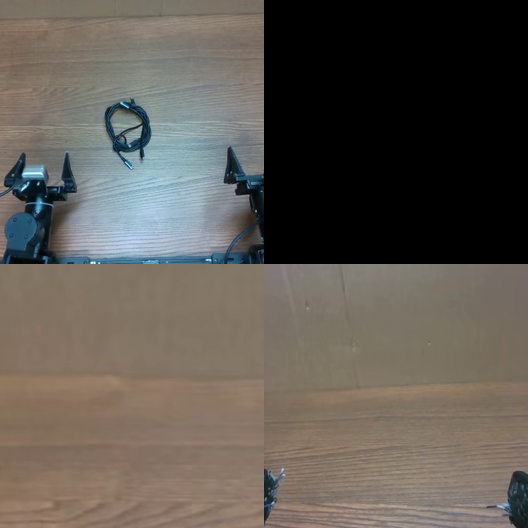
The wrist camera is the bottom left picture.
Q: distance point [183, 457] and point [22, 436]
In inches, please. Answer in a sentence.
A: From point [183, 457] to point [22, 436] it is 6.1 inches.
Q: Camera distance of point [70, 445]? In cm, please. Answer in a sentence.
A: Measured from the camera, point [70, 445] is 47.9 centimeters away.
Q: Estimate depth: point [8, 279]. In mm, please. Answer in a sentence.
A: Point [8, 279] is at a depth of 584 millimeters.
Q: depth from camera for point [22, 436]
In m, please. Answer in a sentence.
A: Looking through the camera, point [22, 436] is about 0.498 meters away.
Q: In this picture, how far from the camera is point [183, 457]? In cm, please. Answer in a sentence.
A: The distance from the camera to point [183, 457] is 45.1 centimeters.
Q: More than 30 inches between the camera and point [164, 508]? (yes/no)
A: no
